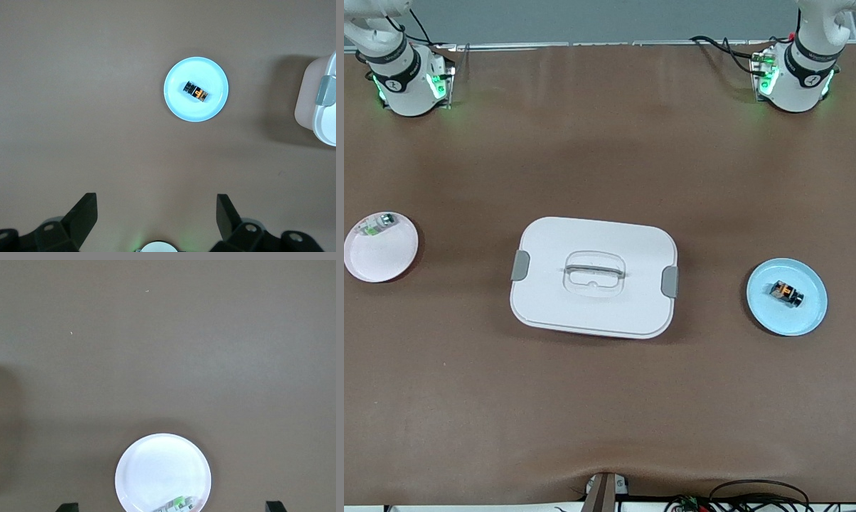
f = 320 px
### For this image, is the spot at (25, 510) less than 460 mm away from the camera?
No.

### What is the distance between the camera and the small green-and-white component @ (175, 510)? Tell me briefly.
593 mm or so.

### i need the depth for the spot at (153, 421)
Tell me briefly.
625 mm, roughly.

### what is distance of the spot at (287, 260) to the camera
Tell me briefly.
608 mm or so.

